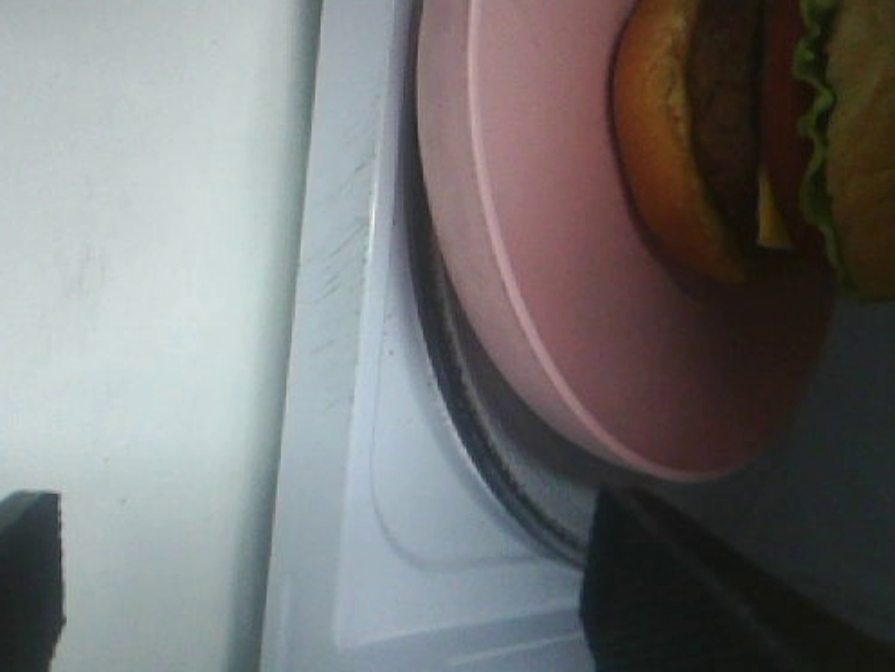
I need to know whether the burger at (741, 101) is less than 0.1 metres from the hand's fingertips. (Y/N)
N
